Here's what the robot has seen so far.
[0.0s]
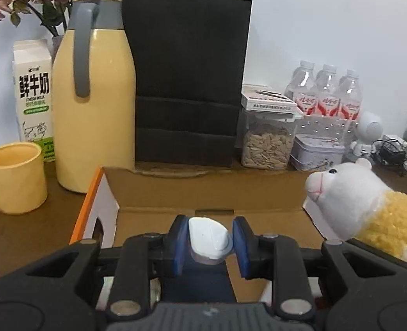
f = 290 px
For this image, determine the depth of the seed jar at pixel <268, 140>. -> Roughly 0.558 meters
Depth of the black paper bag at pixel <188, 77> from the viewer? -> Roughly 0.519 meters
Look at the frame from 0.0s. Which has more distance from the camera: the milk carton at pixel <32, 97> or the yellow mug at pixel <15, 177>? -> The milk carton
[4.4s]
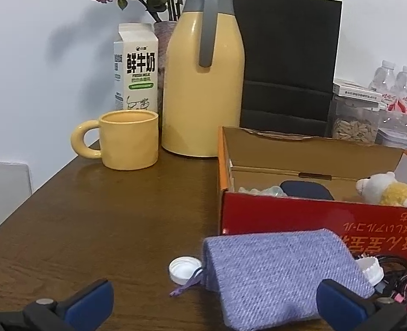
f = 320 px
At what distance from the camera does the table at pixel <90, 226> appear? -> Roughly 0.337 meters
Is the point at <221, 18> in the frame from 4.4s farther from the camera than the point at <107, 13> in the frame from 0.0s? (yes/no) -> Yes
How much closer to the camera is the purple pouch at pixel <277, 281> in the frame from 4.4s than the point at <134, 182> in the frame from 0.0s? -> 0.209 meters
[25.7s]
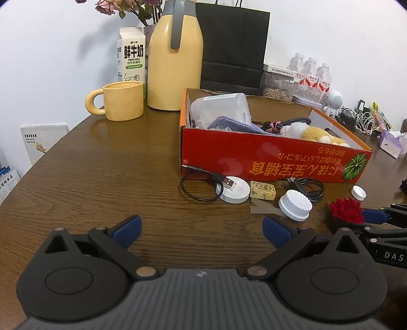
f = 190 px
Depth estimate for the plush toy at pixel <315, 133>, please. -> Roughly 0.253 meters
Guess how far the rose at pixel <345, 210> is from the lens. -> Roughly 0.177 meters
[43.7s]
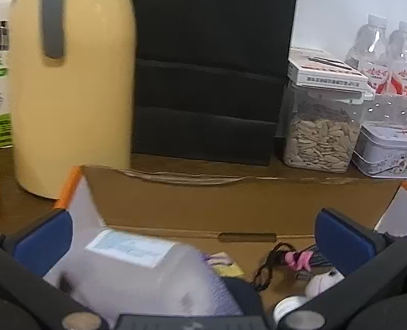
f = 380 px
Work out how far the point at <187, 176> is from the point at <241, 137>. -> Roughly 0.189 meters
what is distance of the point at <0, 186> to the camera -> Roughly 0.392 meters
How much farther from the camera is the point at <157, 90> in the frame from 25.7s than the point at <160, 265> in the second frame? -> 0.141 meters
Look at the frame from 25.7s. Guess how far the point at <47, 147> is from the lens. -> Roughly 0.786 meters
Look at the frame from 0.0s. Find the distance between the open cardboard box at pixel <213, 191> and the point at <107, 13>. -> Roughly 0.300 meters
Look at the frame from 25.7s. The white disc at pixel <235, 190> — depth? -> Roughly 0.217 meters
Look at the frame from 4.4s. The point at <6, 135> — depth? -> Roughly 0.865 meters
